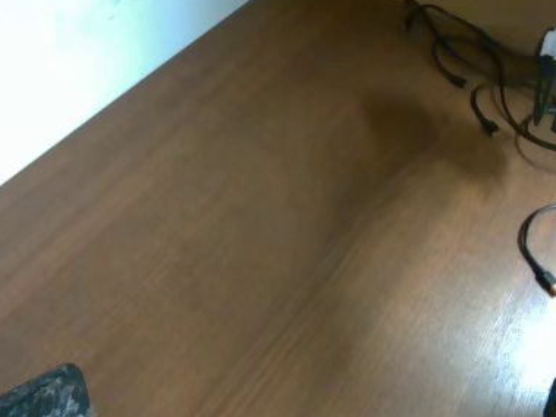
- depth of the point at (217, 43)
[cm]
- It's about 81.2 centimeters away.
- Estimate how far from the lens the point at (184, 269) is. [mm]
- Around 567 millimeters.
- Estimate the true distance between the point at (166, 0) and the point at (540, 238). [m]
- About 0.622 meters apart.
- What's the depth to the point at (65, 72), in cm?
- It's roughly 63.9 centimeters from the lens.
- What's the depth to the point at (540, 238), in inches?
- Roughly 23.2 inches from the viewpoint.
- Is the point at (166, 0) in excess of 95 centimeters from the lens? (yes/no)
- No.
